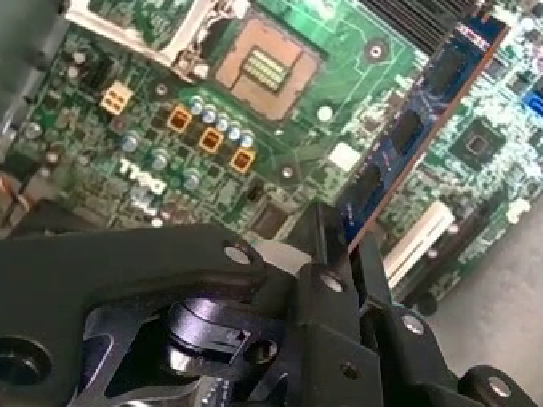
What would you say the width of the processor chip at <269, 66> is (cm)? 3.9 centimeters
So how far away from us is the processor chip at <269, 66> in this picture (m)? 0.307 meters
